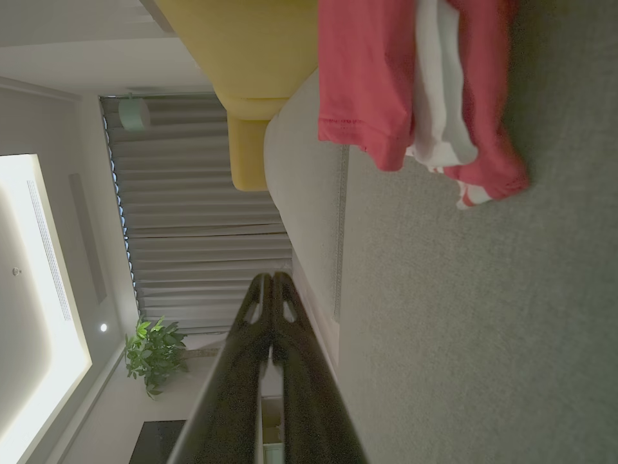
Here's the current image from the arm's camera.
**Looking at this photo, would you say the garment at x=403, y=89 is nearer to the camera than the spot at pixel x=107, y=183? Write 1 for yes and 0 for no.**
1

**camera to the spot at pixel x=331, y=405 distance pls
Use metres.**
Approximately 0.058 metres.

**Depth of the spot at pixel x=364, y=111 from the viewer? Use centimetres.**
I'd say 21.0 centimetres.

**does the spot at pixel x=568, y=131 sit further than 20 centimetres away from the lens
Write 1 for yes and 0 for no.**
0

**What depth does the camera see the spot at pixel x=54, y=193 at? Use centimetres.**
Around 262.2 centimetres.

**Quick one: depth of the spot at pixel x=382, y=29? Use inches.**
Somewhere near 6.0 inches.

